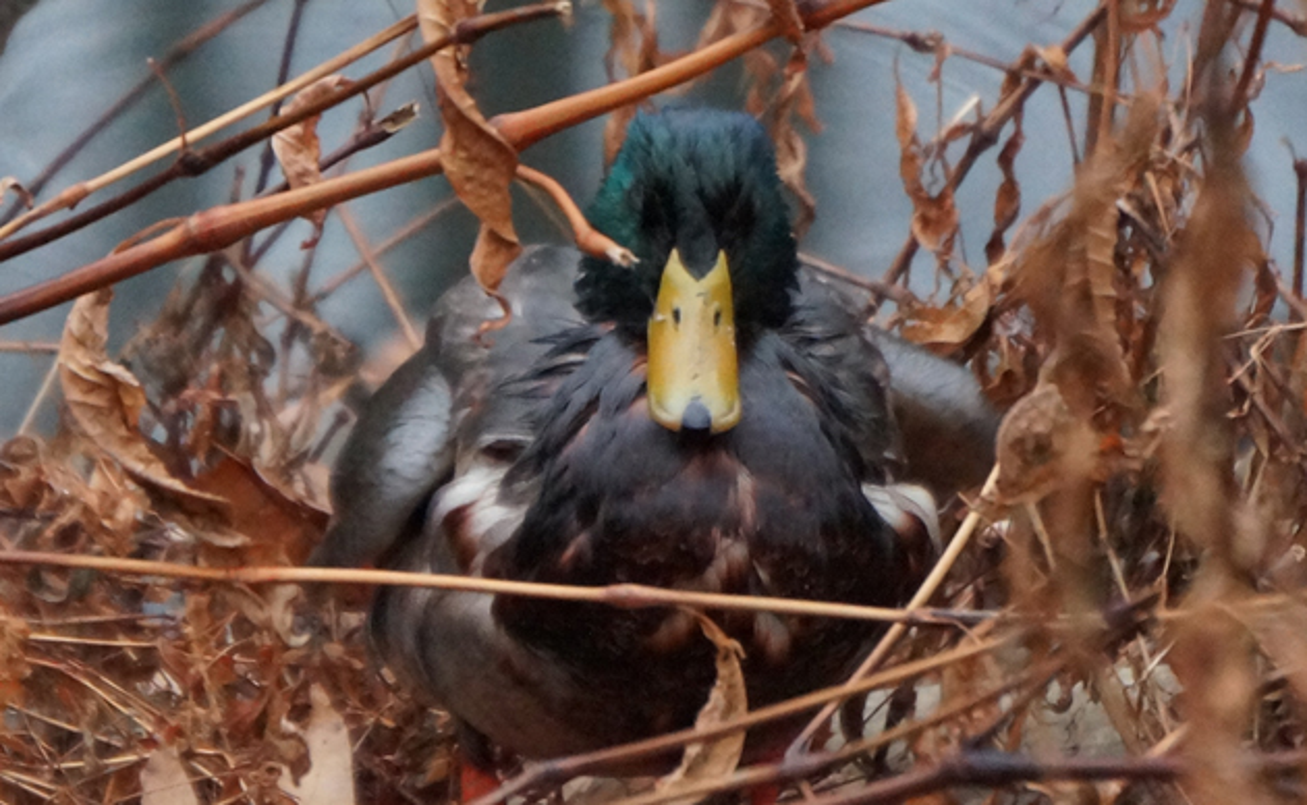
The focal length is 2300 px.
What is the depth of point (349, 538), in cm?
76.1
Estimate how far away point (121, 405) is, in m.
0.609
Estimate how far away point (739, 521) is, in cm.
64.6
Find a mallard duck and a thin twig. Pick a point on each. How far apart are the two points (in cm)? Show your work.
Mallard duck: pixel (644, 459), depth ≈ 65.1 cm
Thin twig: pixel (911, 604), depth ≈ 59.2 cm
Offset across the image ≈ 7.8 cm
Depth offset = 65.1 - 59.2 = 5.9 cm
Straight-line distance = sqrt(offset across the image^2 + depth offset^2) = sqrt(7.8^2 + 5.9^2) = 9.8 cm
